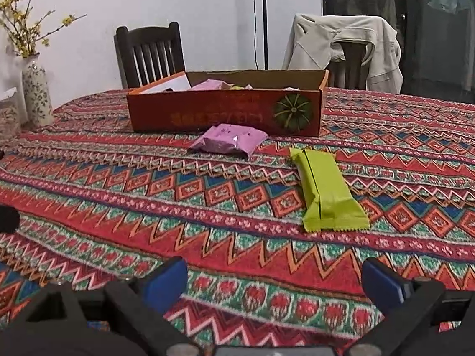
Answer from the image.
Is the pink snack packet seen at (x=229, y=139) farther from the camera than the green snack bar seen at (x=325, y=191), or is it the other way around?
pink snack packet
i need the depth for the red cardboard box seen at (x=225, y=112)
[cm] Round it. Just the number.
44
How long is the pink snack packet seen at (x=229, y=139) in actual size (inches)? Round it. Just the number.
3
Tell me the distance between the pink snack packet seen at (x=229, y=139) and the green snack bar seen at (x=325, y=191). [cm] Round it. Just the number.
17
